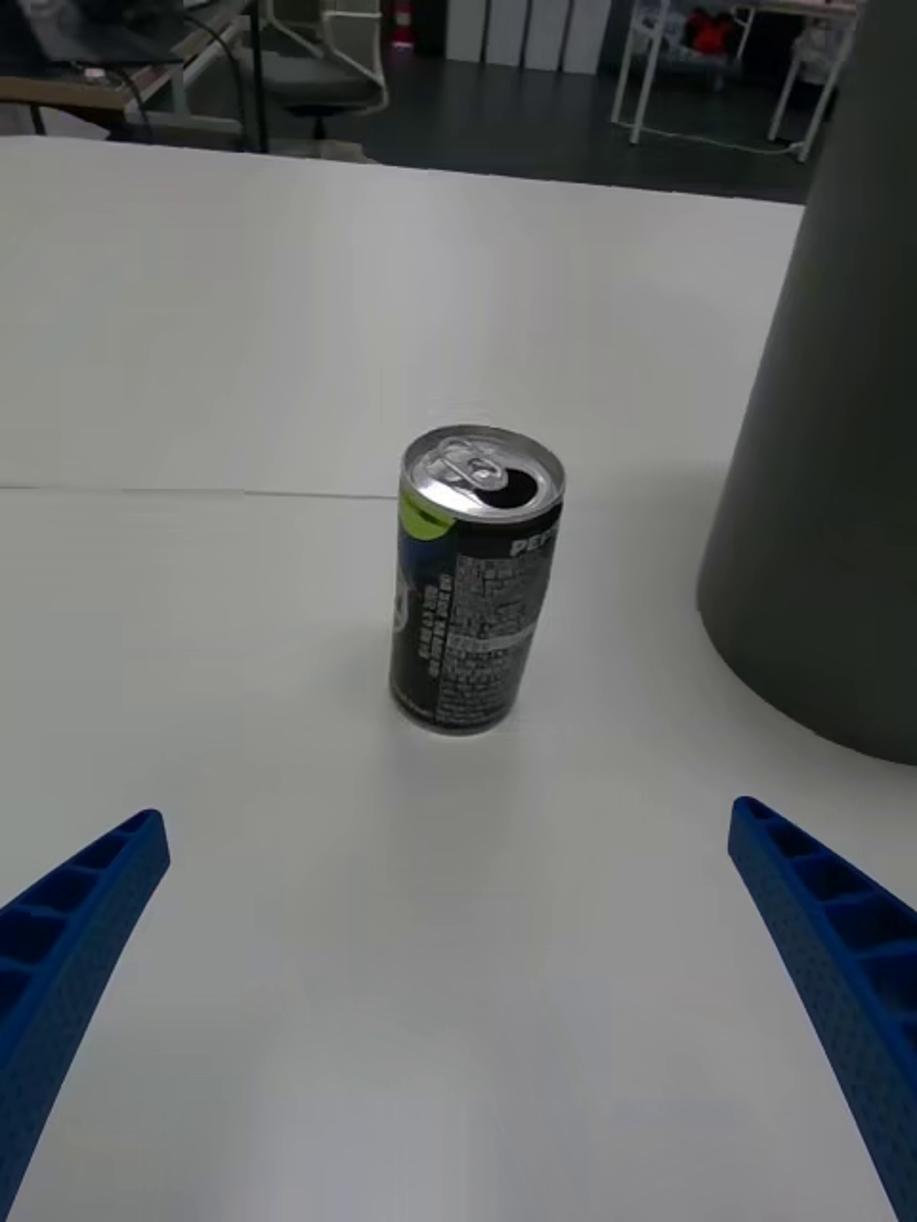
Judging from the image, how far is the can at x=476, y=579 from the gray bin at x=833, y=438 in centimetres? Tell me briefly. About 12.9 centimetres, straight-line.
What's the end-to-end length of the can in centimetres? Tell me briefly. Approximately 11.4 centimetres.
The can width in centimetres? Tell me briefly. Approximately 5.0 centimetres.
